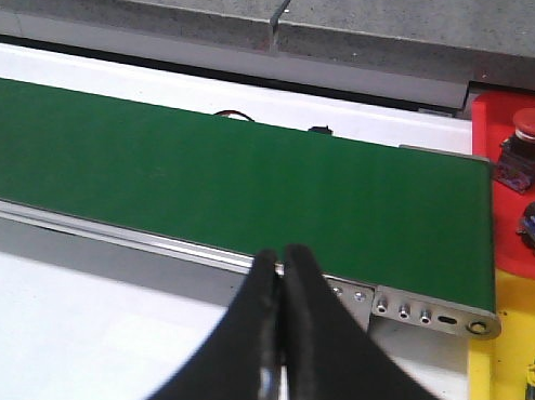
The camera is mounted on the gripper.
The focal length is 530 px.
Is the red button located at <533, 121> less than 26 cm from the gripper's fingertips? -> no
